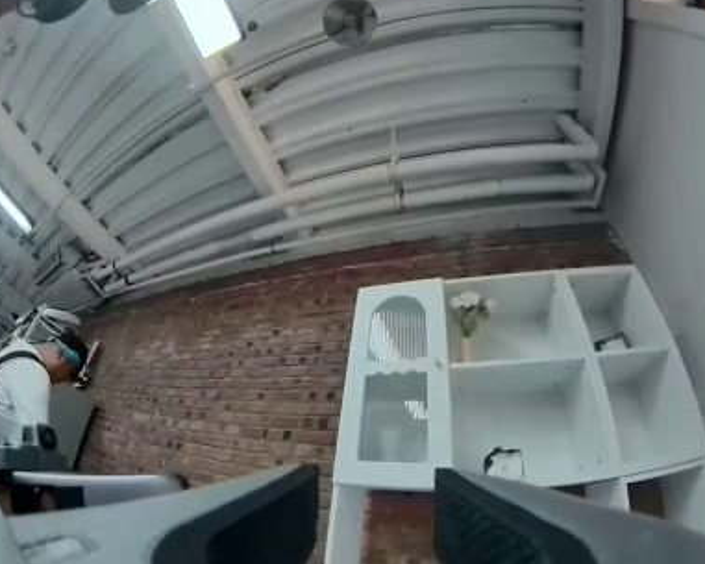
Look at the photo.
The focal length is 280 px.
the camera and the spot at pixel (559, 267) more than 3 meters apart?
Nope.
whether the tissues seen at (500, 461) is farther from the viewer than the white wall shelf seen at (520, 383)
Nope.
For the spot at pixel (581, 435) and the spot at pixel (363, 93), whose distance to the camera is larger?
spot at pixel (363, 93)
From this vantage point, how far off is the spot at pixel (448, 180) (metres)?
1.46
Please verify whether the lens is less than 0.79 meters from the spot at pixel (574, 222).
Nope.
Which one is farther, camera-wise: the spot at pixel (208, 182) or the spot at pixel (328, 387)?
spot at pixel (208, 182)
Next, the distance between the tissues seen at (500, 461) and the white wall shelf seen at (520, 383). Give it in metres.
0.33
